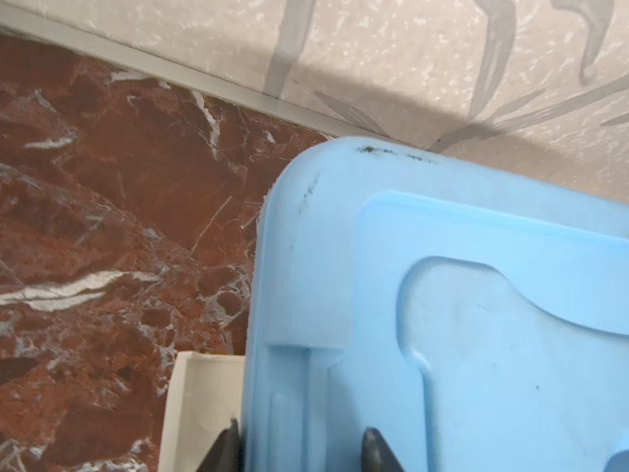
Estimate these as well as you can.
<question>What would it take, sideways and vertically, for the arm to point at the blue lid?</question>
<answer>9.9 cm right and 0.1 cm up</answer>
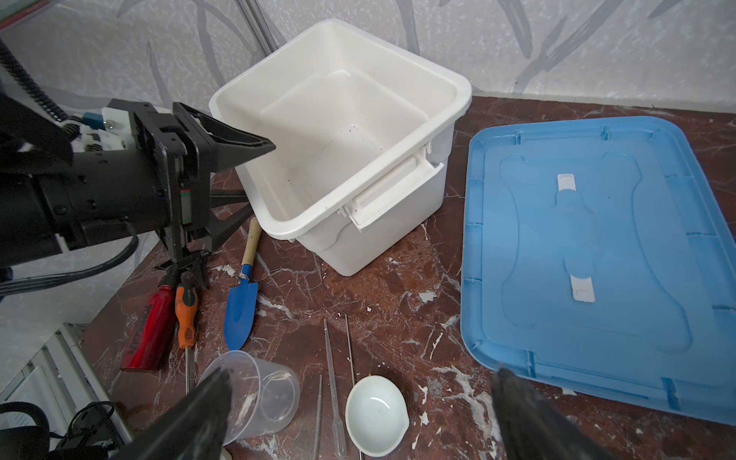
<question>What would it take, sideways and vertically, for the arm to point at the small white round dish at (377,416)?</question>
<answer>2.3 cm right and 20.4 cm down</answer>
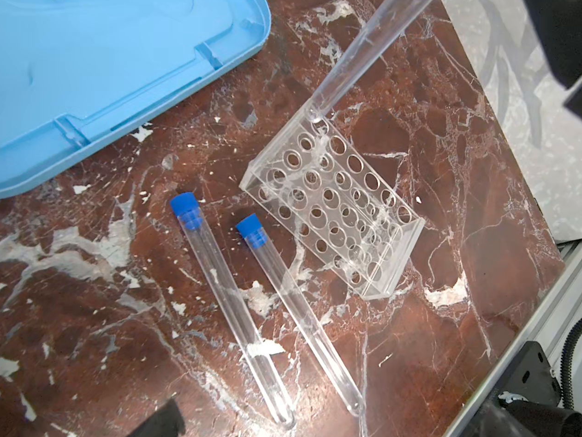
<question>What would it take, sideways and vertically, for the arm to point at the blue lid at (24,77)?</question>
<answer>17.3 cm left and 9.0 cm up</answer>
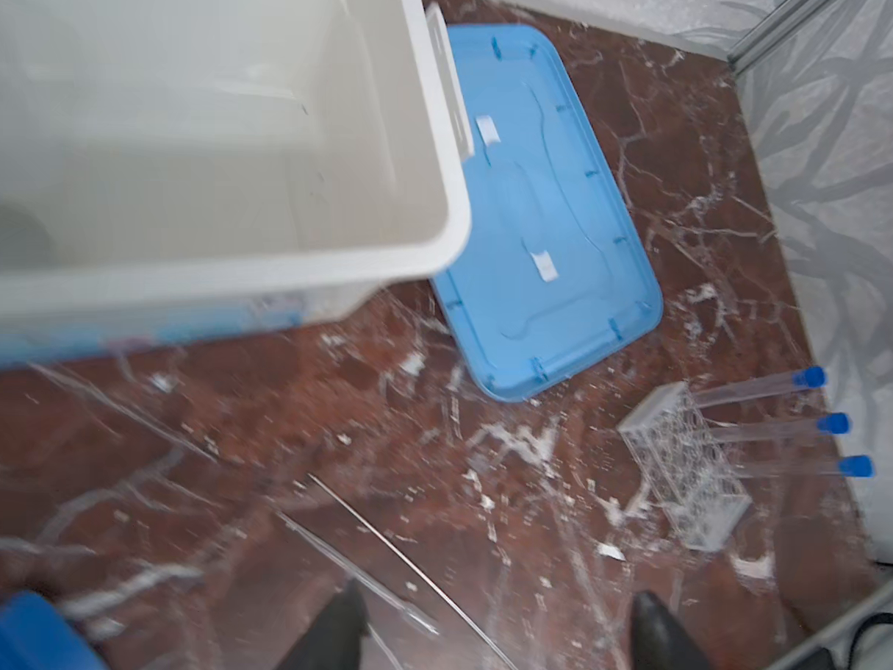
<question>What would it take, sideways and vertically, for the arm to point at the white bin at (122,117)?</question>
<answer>25.9 cm left and 6.1 cm up</answer>
